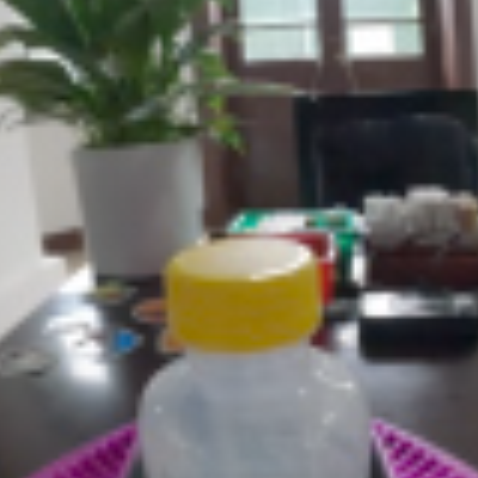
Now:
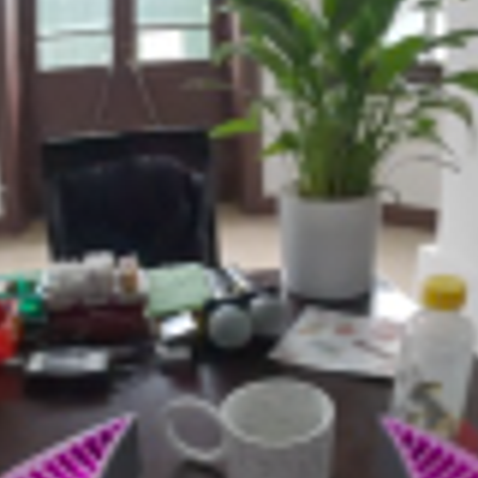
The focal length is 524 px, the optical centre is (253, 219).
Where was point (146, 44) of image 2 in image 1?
[355, 39]
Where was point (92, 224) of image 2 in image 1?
[359, 185]
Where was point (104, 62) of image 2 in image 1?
[312, 56]
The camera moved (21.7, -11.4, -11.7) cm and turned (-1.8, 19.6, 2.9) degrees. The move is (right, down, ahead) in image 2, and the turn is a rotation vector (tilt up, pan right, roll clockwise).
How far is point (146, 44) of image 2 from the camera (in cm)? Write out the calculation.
Match in image 1: (355, 39)
Lens distortion: too large to triangulate
Estimated depth ≈ 360.7 cm
